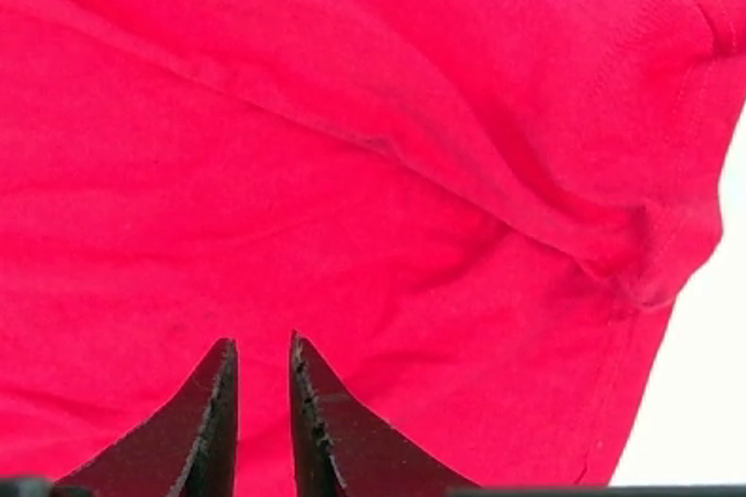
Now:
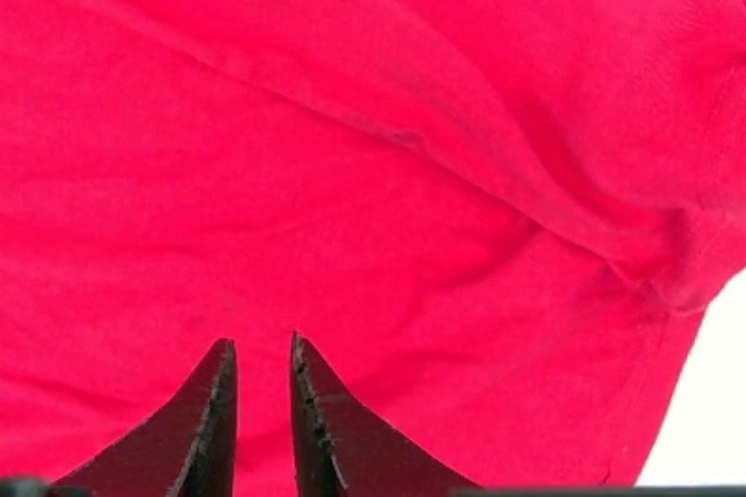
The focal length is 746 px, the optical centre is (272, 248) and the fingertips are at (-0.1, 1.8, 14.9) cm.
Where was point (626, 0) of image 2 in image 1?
[584, 6]
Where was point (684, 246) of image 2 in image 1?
[648, 243]
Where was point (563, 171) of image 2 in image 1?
[529, 172]
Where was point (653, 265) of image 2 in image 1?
[619, 262]
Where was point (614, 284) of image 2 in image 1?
[583, 282]
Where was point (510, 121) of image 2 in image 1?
[477, 126]
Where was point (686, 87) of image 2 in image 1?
[645, 89]
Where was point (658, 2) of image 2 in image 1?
[615, 7]
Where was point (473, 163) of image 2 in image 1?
[442, 167]
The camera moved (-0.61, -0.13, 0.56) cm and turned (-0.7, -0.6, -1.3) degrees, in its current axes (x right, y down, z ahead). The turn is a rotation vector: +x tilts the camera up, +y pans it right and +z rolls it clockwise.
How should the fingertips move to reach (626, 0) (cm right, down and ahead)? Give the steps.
Match in image 1: (584, 6)
Lens distortion: small
Without the rotation = (584, 6) rotated by (0.7, 0.6, 1.3) degrees = (600, 2)
Shift in x = 600 - 626 = -26 px
Pixels from centre = 600 - 272 = 328 px
Depth = (focal length · move right - pixels from centre · move ahead) / shift = (746 · (-0.61) - 328 · 0.56) / (-26) = (-455.06 - 183.68) / (-26) = -638.74 / (-26) = 24.6 cm
Right of the camera = (x - centre x) · depth / focal length = (626 - 272) · 24.6 / 746 = 11.7 cm
Down from the camera = (y - centre y) · depth / focal length = (0 - 248) · 24.6 / 746 = -8.2 cm
From the fingertips = (right, down, depth) - fingertips = (11.7, -8.2, 24.6) - (-0.1, 1.8, 14.9) = (11.8, -10.0, 9.7) cm
Would the fingertips close on that exact spot? no
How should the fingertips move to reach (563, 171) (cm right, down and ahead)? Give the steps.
Match in image 1: (529, 172)
Lens distortion: small
Without the rotation = (529, 172) rotated by (0.7, 0.6, 1.3) degrees = (540, 168)
Shift in x = 540 - 563 = -23 px
Pixels from centre = 540 - 272 = 268 px
Depth = (focal length · move right - pixels from centre · move ahead) / shift = (746 · (-0.61) - 268 · 0.56) / (-23) = (-455.06 - 150.08) / (-23) = -605.14 / (-23) = 26.3 cm
Right of the camera = (x - centre x) · depth / focal length = (563 - 272) · 26.3 / 746 = 10.3 cm
Down from the camera = (y - centre y) · depth / focal length = (171 - 248) · 26.3 / 746 = -2.7 cm
From the fingertips = (right, down, depth) - fingertips = (10.3, -2.7, 26.3) - (-0.1, 1.8, 14.9) = (10.4, -4.5, 11.4) cm
Would the fingertips close on that exact spot? no
